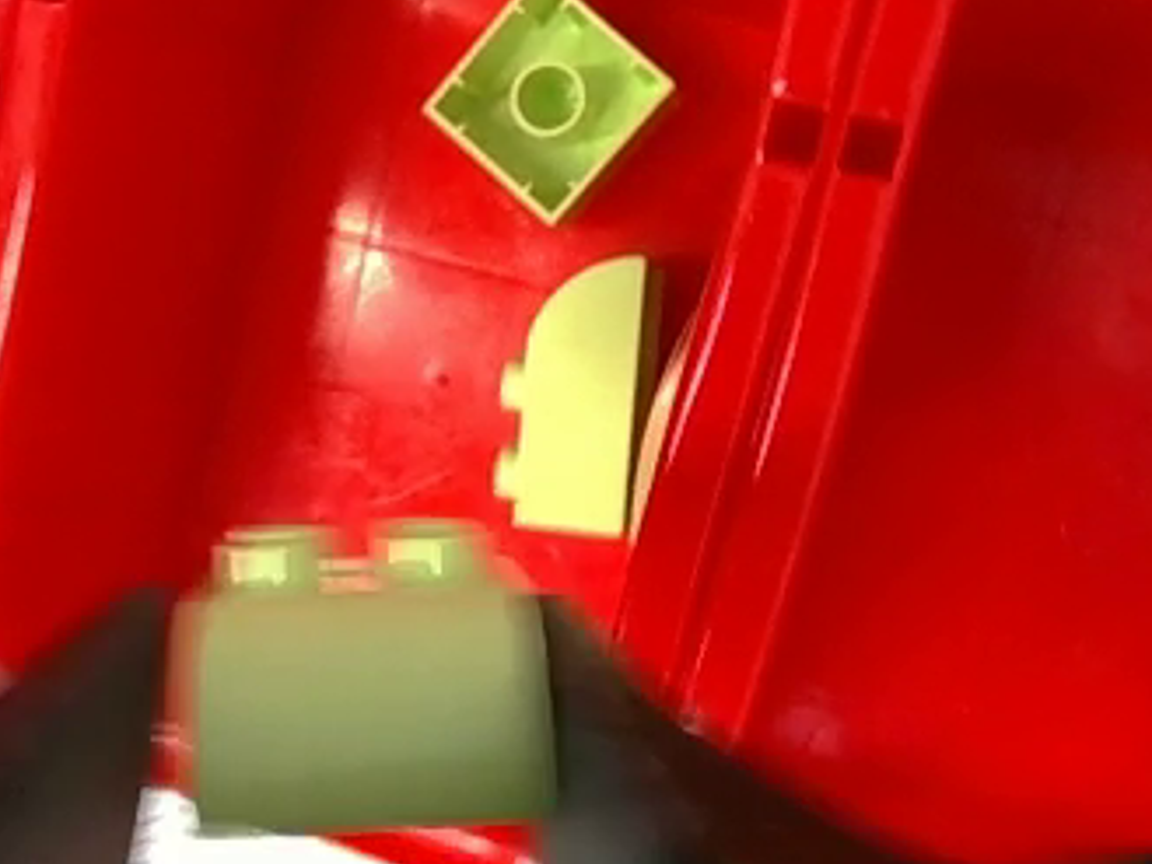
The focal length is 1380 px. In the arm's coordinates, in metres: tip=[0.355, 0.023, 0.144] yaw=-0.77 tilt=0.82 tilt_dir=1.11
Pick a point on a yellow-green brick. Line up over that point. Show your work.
Yellow-green brick: at (369, 676)
Where the gripper would land: (339, 625)
Offset right in the image ≈ 0.009 m
Offset up in the image ≈ -0.001 m
Image right, in the arm's axes = (cos(yaw), sin(yaw)) = (cos(-0.77), sin(-0.77)) = (0.718, -0.696)
Image up, in the arm's axes = (-sin(yaw), cos(yaw)) = (0.696, 0.718)
Move = offset right · image right + offset up · image up = 0.009 · (0.718, -0.696) + (-0.001) · (0.696, 0.718) = (0.006, -0.007) m
Goal = tip + move = (0.355, 0.023) + (0.006, -0.007) = (0.361, 0.016) m
Distance to move = √(0.006² + (-0.007)²) = 0.009 m
Lined up to begin with (within 0.02 m)? 0.009 < 0.02, so yes
